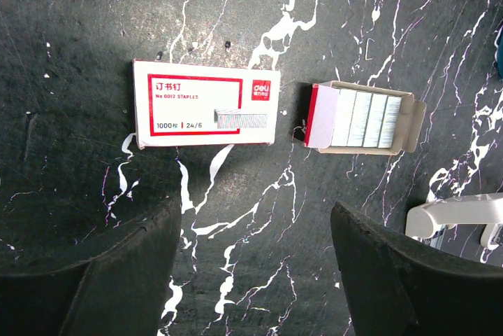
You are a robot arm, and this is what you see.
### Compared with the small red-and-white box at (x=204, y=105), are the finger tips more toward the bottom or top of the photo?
bottom

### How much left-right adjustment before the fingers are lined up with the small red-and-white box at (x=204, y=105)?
left: 2 centimetres

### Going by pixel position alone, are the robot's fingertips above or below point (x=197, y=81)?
below

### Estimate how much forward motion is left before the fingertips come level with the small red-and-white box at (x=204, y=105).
3 centimetres

